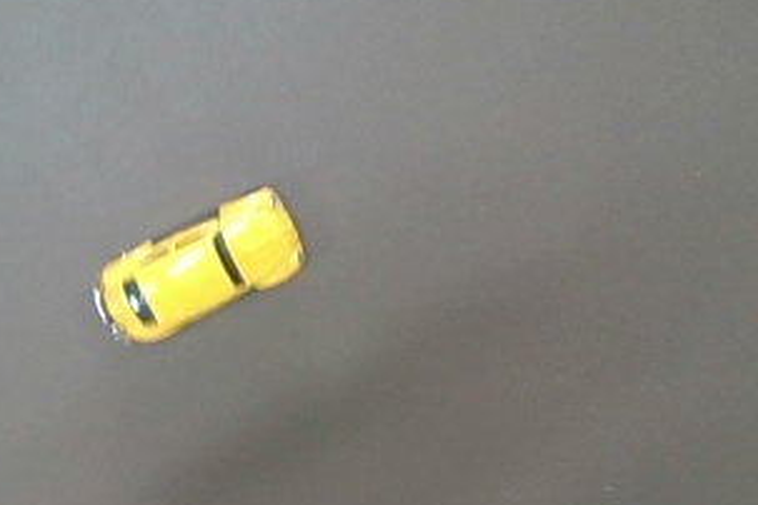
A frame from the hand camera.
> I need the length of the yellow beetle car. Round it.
11 centimeters
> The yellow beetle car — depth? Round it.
49 centimeters
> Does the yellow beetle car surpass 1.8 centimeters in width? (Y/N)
Y
